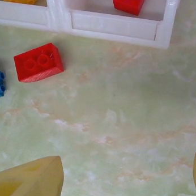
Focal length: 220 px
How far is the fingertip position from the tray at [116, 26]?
Approximately 163 mm.
